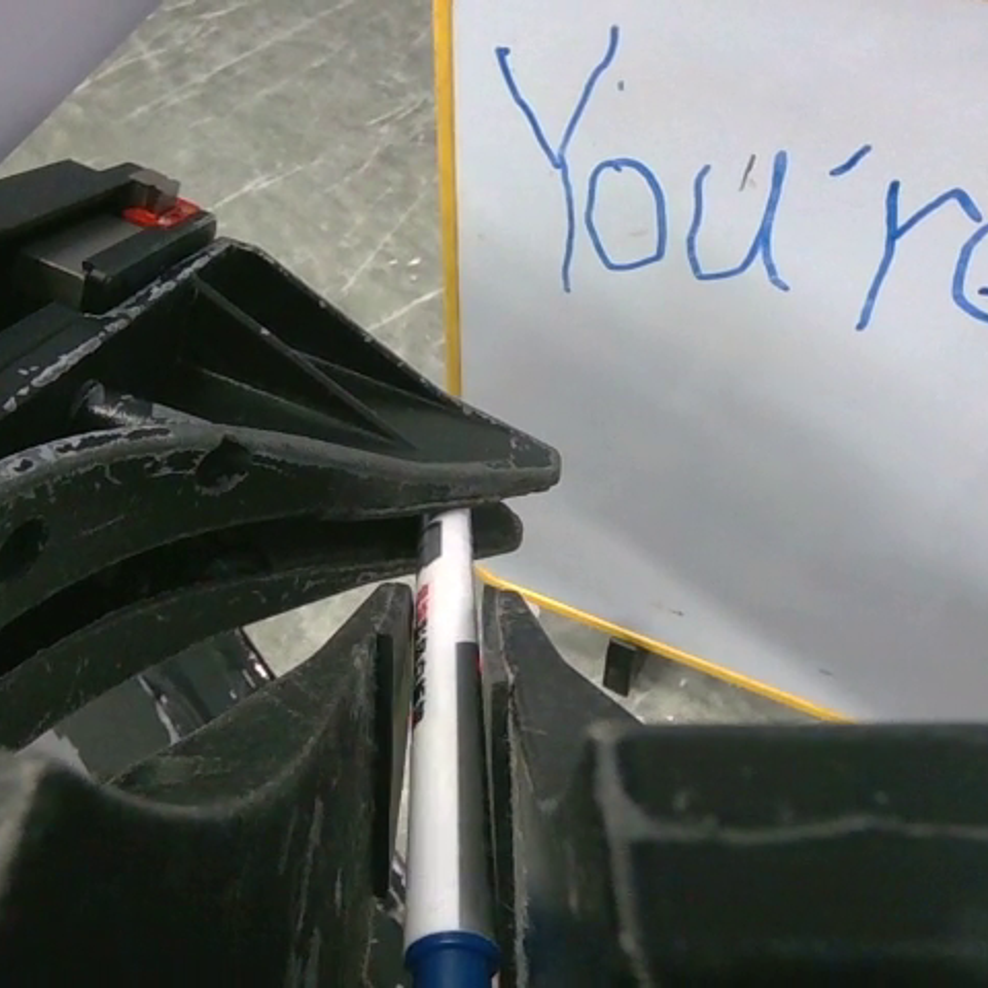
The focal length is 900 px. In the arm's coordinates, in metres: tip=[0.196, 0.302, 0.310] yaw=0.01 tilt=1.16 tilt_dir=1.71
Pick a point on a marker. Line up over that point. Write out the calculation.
Marker: pixel (451, 945)
Spot straight below the gripper: (449, 601)
Offset right in the picture ≈ 0.017 m
Offset up in the picture ≈ -0.043 m
Picture right, in the arm's axes = (cos(yaw), sin(yaw)) = (cos(0.01), sin(0.01)) = (1.000, 0.010)
Picture up, in the arm's axes = (-sin(yaw), cos(yaw)) = (-0.010, 1.000)
Move = offset right × picture right + offset up × picture up = 0.017 × (1.000, 0.010) + (-0.043) × (-0.010, 1.000) = (0.017, -0.043) m
Goal = tip + move = (0.196, 0.302) + (0.017, -0.043) = (0.213, 0.259) m
Distance to move = √(0.017² + (-0.043)²) = 0.046 m
Lined up before the move (within 0.02 m)? 0.046 ≥ 0.02, so no
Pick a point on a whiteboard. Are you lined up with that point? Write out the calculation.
Whiteboard: pixel (894, 287)
Spot straight below the gripper: (449, 601)
Offset right in the picture ≈ 0.094 m
Offset up in the picture ≈ 0.102 m
Picture right, in the arm's axes = (cos(yaw), sin(yaw)) = (cos(0.01), sin(0.01)) = (1.000, 0.010)
Picture up, in the arm's axes = (-sin(yaw), cos(yaw)) = (-0.010, 1.000)
Move = offset right × picture right + offset up × picture up = 0.094 × (1.000, 0.010) + 0.102 × (-0.010, 1.000) = (0.093, 0.103) m
Goal = tip + move = (0.196, 0.302) + (0.093, 0.103) = (0.289, 0.405) m
Distance to move = √(0.093² + 0.103²) = 0.139 m
Lined up (within 0.02 m)? 0.139 ≥ 0.02, so no
